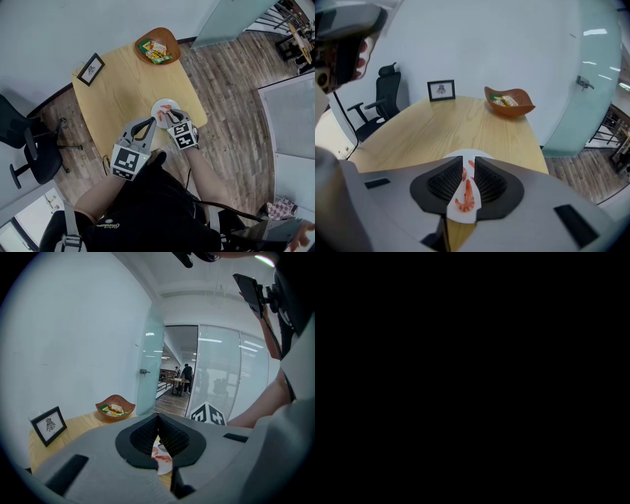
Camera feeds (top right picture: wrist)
Query: From where this photo was taken, how far away is the spot at pixel (438, 65)? Use inches.
Result: roughly 27.9 inches
Query: Along the optical axis, what's the offset from the spot at pixel (460, 101) to the spot at pixel (502, 55)? Use inches.
Result: roughly 2.8 inches
Query: Work out how far the spot at pixel (463, 132) is from the camera's viewpoint. Use inches.
Result: roughly 11.0 inches
Query: Any idea how far the spot at pixel (460, 101) is from the spot at pixel (487, 95)? Use inches.
Result: roughly 6.7 inches
Query: Ranking the spot at pixel (442, 116) and the spot at pixel (410, 131) by distance from the camera, which comes out farther?
Result: the spot at pixel (442, 116)
Query: Based on this photo, what's the distance between the spot at pixel (442, 116) and the spot at pixel (463, 132)? Use inches.
Result: roughly 5.4 inches
Query: Is it more than 27 inches from the camera to the spot at pixel (487, 95)?
Result: no
Query: In three-dimensional space, how far apart are the spot at pixel (438, 65) and the spot at pixel (410, 131)? Use inches.
Result: roughly 31.1 inches
